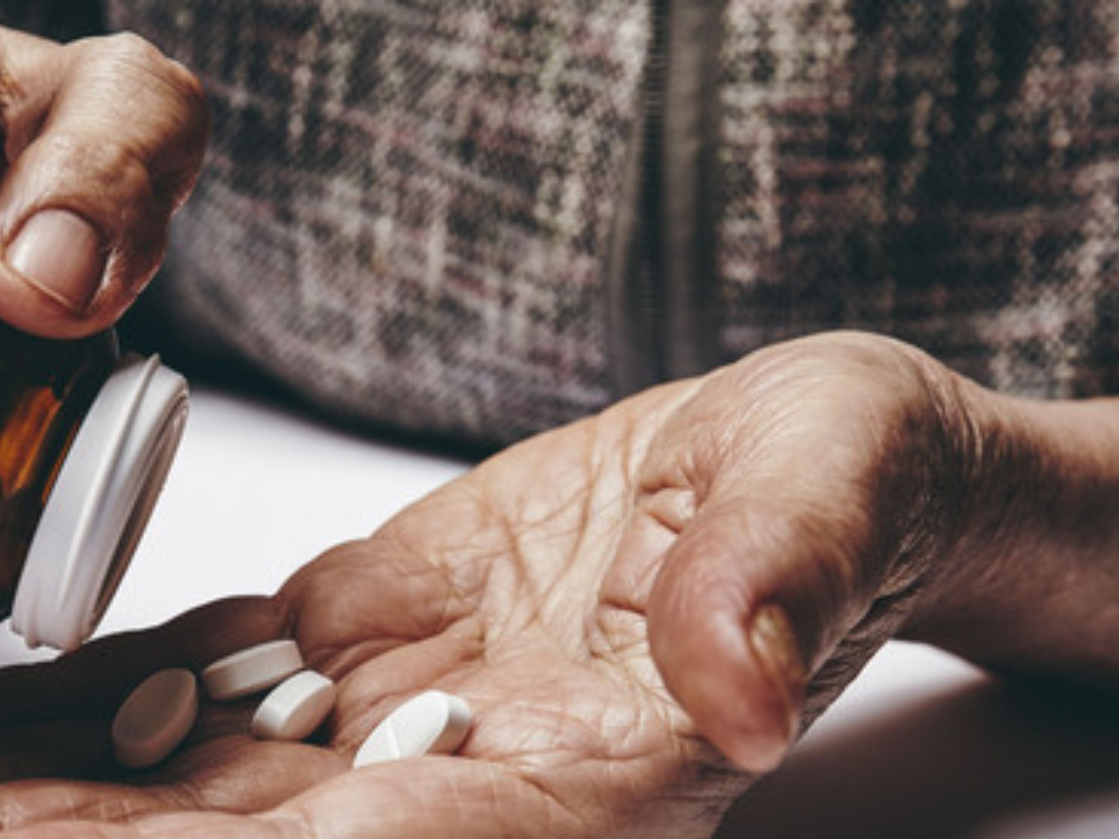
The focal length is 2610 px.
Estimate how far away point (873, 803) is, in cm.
38.0
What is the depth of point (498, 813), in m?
0.307
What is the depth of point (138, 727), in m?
0.334
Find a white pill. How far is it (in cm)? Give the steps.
Pixel: (419, 730)
Endpoints: (352, 761), (468, 706)
Apparent span = sqrt((468 - 352)**2 + (761 - 706)**2) = 128 px
Actual span ~ 1.6 cm
Distance from the camera = focal length * actual span / apparent span = 2610 * 1.6 / 128 = 32.6 cm
